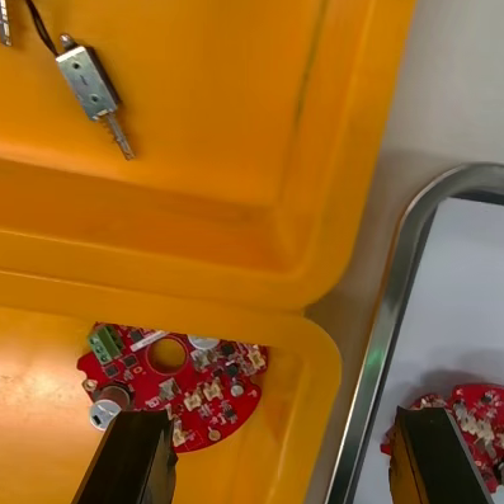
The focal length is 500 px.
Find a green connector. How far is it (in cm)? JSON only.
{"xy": [104, 344], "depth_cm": 24.7}
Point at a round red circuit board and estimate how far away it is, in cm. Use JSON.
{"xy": [489, 423], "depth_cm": 27.8}
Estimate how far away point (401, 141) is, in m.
0.25
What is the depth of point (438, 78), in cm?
24.0
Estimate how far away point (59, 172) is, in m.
0.23
